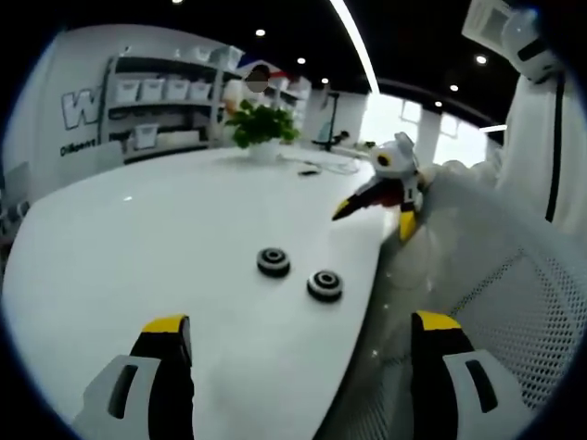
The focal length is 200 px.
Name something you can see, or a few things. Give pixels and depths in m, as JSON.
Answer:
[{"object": "potted plant", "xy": [261, 128], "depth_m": 0.807}]

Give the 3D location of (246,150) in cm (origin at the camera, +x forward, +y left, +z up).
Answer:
(130.2, 33.3, 48.9)

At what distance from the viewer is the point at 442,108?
319.9 cm

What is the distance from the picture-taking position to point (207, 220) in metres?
0.35

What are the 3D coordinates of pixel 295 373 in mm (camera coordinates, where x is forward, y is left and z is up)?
(130, -1, -130)

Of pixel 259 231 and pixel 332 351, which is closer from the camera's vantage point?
pixel 332 351

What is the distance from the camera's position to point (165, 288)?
0.613 feet

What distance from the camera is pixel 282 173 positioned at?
74.8cm

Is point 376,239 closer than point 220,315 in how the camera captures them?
No

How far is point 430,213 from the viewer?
0.26m

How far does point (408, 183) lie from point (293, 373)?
0.33 meters

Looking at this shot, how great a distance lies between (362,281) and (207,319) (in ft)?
0.66

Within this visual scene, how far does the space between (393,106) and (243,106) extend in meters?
4.58

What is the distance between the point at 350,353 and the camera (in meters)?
0.15

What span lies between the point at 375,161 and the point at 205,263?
32.1cm

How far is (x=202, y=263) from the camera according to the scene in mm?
240

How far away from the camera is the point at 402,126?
3.85 m

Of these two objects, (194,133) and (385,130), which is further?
(385,130)
